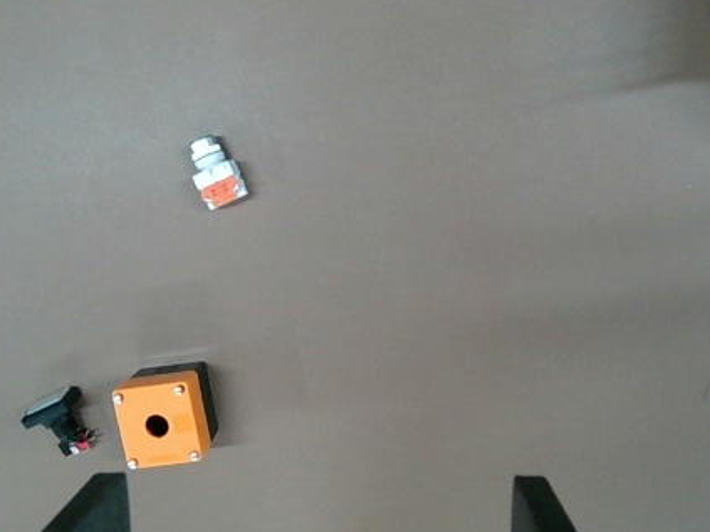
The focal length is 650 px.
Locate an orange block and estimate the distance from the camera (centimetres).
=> (165, 418), 60.1 cm
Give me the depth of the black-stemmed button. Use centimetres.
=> ~63.1 cm
